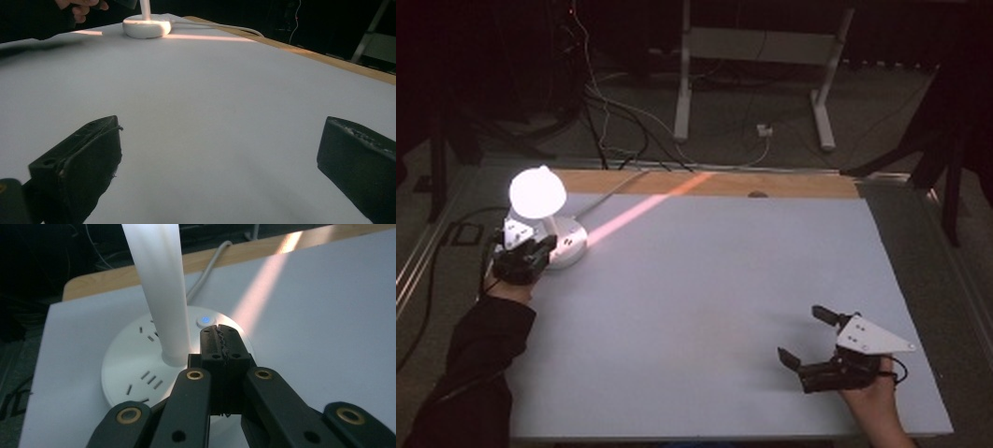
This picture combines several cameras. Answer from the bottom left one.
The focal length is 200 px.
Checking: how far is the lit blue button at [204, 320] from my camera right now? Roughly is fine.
0.18 m.
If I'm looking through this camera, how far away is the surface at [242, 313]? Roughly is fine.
The camera is 0.23 m from the surface at [242, 313].
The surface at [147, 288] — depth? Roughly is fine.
Looks like 0.10 m.
